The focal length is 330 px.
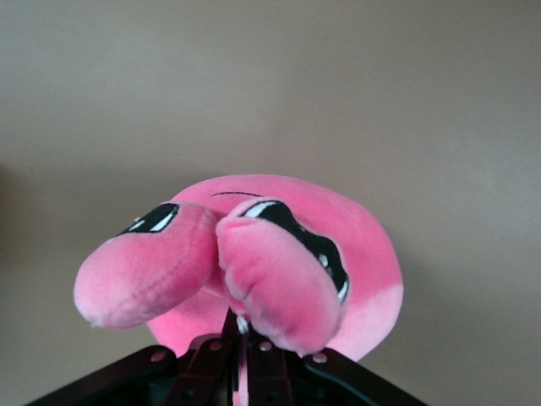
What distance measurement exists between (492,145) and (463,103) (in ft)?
0.15

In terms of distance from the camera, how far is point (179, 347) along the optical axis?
0.17 metres

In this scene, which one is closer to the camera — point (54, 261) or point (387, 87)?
point (387, 87)

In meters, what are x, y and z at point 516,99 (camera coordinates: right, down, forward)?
(0.220, -0.095, 0.292)

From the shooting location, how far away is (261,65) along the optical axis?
1.004 feet

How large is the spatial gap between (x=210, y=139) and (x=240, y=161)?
36 mm

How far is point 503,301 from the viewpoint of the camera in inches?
12.22

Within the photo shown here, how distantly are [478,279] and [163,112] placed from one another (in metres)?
0.34

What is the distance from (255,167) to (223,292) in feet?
0.65

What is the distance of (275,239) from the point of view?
4.61 inches

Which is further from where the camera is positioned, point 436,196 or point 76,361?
point 76,361

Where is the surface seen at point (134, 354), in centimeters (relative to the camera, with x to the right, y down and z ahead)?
(-4.7, 5.2, 11.2)

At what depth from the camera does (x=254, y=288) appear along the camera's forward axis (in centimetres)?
10.9

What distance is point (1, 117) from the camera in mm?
330

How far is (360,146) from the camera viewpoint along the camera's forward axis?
12.06 inches

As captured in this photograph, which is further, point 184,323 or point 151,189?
point 151,189

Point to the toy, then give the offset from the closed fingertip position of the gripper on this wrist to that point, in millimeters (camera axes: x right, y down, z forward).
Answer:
[355, 245], offset (63, -34, 41)

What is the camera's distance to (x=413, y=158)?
304 millimetres
